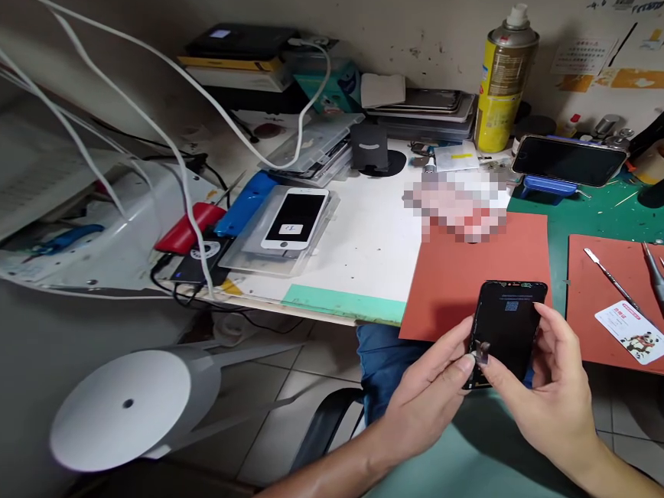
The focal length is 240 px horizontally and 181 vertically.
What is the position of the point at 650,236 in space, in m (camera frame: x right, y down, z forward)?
(0.446, -0.020, 0.203)

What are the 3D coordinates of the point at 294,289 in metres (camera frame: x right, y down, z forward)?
(-0.045, 0.075, 0.408)

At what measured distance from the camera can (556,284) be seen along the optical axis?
0.245 meters

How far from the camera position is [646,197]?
0.218m

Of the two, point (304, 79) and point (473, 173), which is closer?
point (473, 173)

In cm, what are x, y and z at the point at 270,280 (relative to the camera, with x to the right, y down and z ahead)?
(-7.7, 6.0, 42.8)

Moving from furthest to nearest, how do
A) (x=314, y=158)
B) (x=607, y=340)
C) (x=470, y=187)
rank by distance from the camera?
(x=314, y=158), (x=470, y=187), (x=607, y=340)

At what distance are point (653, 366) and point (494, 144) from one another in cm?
48.4

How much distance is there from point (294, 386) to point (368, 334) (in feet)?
2.663

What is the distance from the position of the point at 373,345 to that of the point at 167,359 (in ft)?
1.796

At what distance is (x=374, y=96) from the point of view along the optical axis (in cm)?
42.4

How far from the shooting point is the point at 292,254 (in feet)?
1.377

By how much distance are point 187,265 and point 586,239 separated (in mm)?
560

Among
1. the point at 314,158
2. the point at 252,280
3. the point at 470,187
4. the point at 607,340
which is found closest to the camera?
the point at 607,340

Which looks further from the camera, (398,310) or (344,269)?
(344,269)

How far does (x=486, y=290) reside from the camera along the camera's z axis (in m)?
0.187

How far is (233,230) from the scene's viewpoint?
45.3 centimetres

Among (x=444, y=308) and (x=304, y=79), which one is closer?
(x=444, y=308)

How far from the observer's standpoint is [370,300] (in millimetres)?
351

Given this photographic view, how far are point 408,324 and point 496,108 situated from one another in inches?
16.96

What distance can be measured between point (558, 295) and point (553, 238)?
11.2 centimetres

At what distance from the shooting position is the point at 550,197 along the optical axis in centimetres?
27.9

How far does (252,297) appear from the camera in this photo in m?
0.432
